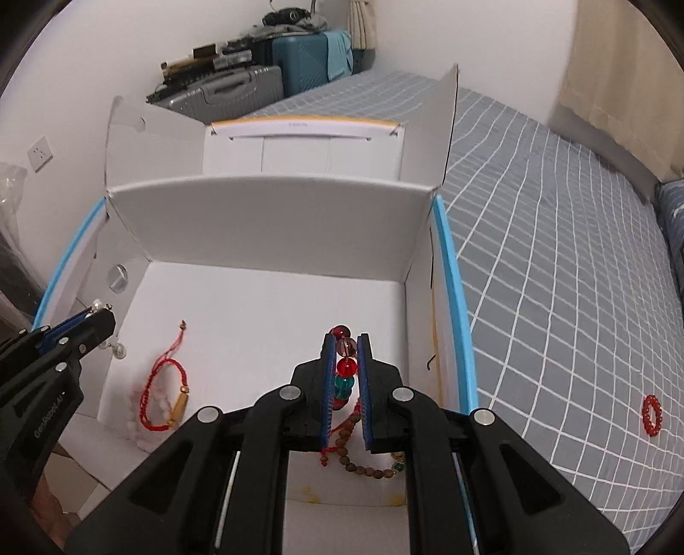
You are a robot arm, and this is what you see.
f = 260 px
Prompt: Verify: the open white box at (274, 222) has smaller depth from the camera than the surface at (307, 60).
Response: yes

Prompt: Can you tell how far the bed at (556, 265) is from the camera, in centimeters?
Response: 32 centimeters

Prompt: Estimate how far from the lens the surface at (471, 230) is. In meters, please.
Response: 0.35 meters

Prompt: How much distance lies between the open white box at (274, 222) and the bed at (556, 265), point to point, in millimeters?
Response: 409 millimeters

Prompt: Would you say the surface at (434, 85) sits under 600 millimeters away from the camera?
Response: no

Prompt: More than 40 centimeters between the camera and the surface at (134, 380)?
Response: no

